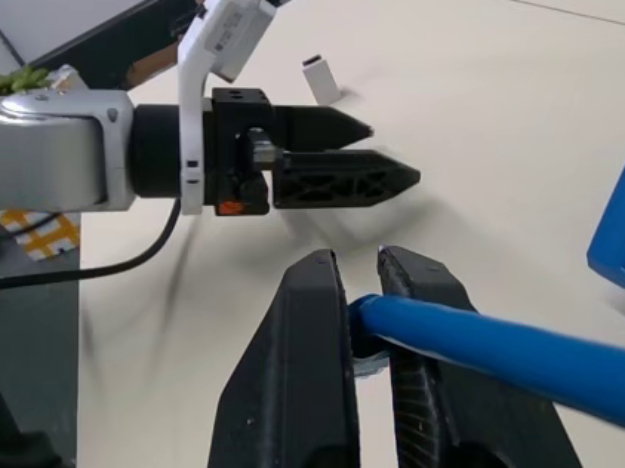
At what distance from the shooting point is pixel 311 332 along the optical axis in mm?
71

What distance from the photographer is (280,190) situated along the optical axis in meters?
0.262

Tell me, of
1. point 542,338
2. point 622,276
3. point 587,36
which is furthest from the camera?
point 587,36

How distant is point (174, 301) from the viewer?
1.070 feet

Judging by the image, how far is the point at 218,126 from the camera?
0.882ft

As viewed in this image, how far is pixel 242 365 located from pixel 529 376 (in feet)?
0.109

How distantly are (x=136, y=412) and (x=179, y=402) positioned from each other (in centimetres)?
2.2

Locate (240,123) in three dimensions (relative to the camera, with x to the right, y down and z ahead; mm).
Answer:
(-34, -52, 273)

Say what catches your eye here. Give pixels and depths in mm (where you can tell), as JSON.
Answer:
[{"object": "cable", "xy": [544, 370]}, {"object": "white coupler", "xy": [322, 80], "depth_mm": 429}]

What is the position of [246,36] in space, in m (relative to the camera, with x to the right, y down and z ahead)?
(-0.029, -0.087, 0.254)

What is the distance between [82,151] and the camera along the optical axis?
0.262m

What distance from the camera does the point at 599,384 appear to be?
4.9 centimetres

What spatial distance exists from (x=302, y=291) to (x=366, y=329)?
0.010 metres

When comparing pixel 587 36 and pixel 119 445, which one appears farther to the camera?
pixel 587 36

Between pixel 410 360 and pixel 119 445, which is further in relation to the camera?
pixel 119 445

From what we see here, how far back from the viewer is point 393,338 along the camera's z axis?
2.87 inches

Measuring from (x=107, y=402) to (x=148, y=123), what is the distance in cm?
13.7

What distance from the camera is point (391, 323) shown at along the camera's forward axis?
0.238ft
